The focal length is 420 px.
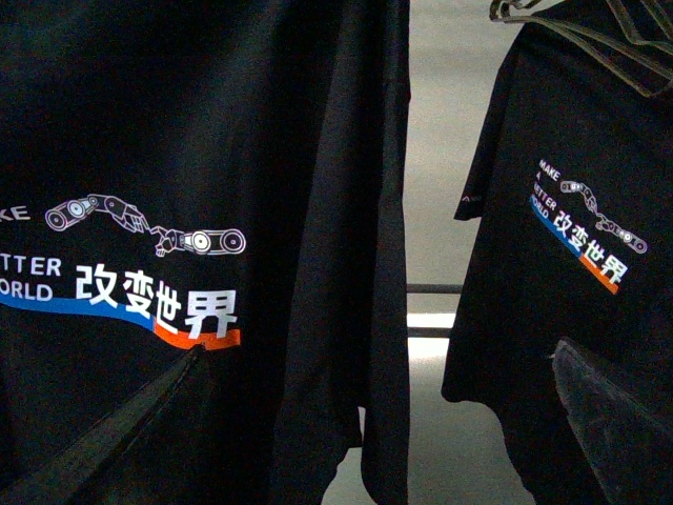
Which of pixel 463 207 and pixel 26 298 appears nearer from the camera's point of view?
pixel 26 298

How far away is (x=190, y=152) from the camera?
9.63 inches

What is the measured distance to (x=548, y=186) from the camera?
609 millimetres

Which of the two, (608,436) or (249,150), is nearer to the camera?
(608,436)

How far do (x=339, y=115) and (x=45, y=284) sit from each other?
9.80 inches

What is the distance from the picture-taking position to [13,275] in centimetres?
29.6

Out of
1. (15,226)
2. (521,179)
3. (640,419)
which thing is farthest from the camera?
(521,179)

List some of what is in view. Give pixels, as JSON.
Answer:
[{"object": "printed shirt", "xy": [159, 158]}]

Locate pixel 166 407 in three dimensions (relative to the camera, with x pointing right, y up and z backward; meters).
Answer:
(-0.033, -0.029, -0.080)

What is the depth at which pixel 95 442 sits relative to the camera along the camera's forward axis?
0.070 m

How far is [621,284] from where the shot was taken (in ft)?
1.636

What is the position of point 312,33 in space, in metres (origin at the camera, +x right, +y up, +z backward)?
(-0.012, 0.110, -0.204)

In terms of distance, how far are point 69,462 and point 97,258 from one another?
10.43 inches

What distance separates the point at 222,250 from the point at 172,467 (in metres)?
0.196

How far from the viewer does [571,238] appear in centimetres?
57.6

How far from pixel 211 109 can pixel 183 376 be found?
180 millimetres

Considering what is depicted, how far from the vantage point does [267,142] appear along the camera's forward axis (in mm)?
235

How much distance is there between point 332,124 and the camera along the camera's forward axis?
201 millimetres
